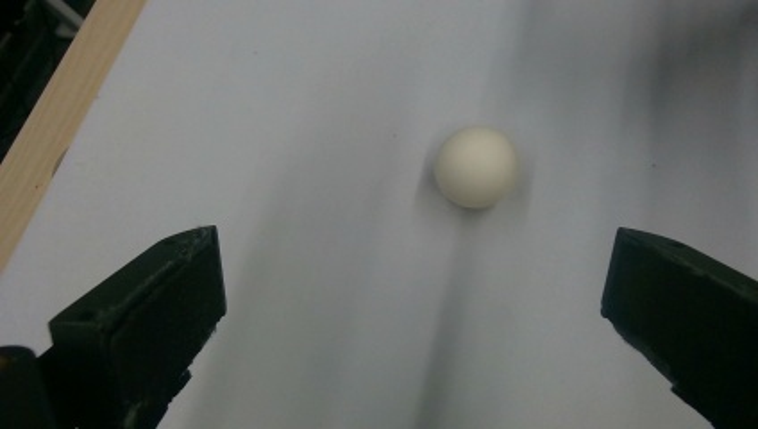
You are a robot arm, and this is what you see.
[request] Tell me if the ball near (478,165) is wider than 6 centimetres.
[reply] no
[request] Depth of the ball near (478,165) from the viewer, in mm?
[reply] That's 179 millimetres.
